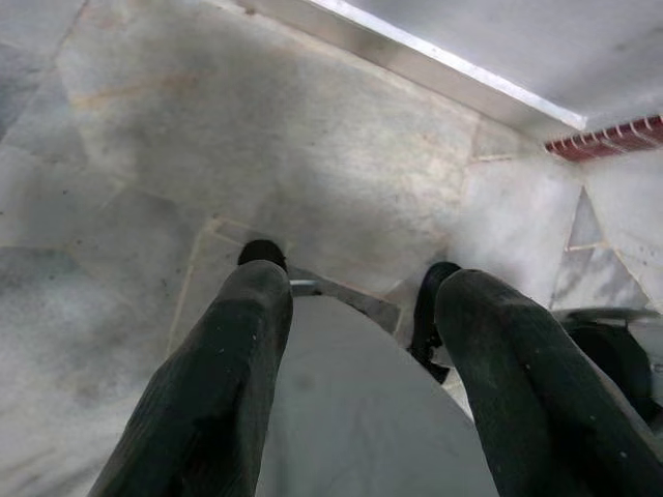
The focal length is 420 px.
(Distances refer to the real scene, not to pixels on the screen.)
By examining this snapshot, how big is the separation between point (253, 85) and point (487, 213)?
41.0cm

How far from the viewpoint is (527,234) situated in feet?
2.25

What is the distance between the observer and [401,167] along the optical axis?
640mm

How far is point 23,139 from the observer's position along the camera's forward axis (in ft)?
1.81

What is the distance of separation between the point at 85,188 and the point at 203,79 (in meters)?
0.22

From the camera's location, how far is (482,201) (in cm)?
66.8

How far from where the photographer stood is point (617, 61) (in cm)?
44.8

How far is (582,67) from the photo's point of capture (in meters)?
0.48

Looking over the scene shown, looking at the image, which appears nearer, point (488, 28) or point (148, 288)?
point (488, 28)

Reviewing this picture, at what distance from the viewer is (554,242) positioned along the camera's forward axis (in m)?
0.70

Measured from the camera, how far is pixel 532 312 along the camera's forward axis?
0.07 m

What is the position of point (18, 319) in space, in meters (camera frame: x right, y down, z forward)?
(-0.437, 0.092, 0.568)

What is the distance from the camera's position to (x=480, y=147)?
2.167 ft

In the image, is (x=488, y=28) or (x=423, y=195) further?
(x=423, y=195)

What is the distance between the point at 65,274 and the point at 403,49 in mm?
555

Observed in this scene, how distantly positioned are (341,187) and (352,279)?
13.9cm

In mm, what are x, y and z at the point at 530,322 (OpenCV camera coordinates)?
(33, 12, 72)

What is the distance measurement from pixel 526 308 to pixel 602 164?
76.9cm

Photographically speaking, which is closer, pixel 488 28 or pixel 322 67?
pixel 488 28

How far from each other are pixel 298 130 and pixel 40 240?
387 millimetres

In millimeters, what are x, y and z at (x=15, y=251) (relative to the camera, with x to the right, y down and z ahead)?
(-436, -2, 561)
